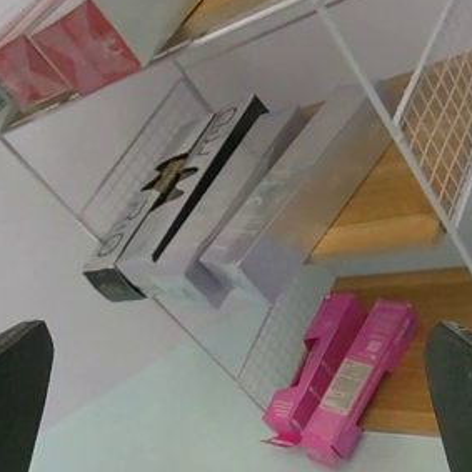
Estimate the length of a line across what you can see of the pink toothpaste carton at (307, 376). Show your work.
Physical span ≈ 17.1 cm
Edge pixels: (272, 444), (351, 295)
Span in pixels = √((351 − 272)² + (444 − 295)²) = 169 px
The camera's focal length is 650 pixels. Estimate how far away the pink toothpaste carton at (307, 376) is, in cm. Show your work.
Distance from the camera = focal length × physical span / span in pixels = 650 × 17.1 / 169 = 65.8 cm
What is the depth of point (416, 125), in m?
0.399
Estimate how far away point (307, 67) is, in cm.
71.9
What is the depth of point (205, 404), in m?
0.774
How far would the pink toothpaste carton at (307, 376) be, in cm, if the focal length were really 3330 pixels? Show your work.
Distance from the camera = focal length × physical span / span in pixels = 3330 × 17.1 / 169 = 336.9 cm
